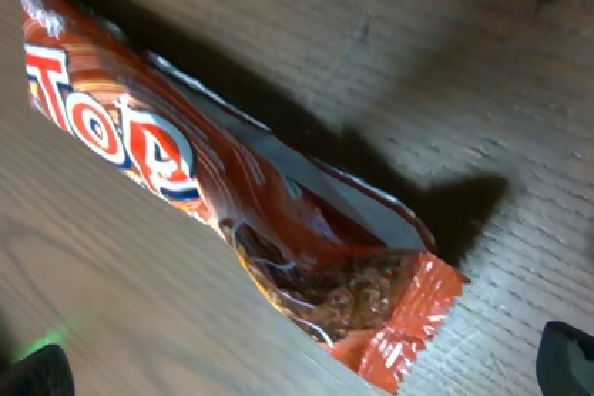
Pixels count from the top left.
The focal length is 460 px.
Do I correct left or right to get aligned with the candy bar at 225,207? left
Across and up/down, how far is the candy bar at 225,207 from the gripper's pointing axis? left 1.7 cm, up 2.0 cm
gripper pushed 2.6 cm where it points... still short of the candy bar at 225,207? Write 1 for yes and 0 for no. 1
